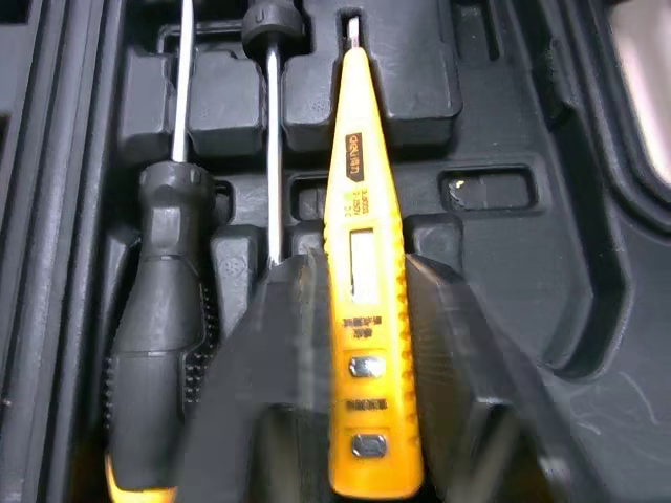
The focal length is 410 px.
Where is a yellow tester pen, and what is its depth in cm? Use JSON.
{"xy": [361, 346], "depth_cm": 9.1}
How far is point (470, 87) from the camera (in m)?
0.138
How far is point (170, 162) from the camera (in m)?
0.115
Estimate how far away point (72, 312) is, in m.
0.102
